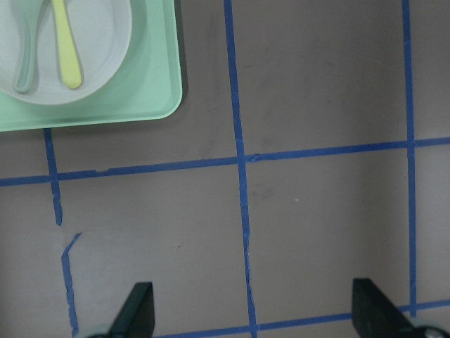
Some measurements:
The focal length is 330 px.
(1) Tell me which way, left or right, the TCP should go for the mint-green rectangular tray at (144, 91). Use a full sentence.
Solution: Horizontally, the mint-green rectangular tray at (144, 91) is offset from the gripper to the left.
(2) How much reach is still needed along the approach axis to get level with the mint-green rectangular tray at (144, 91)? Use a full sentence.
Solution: The along-axis distance from the fingertips to the mint-green rectangular tray at (144, 91) works out to 26.8 centimetres.
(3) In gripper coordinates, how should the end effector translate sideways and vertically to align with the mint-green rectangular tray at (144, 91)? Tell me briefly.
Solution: It's 11.8 centimetres left and 13.1 centimetres up.
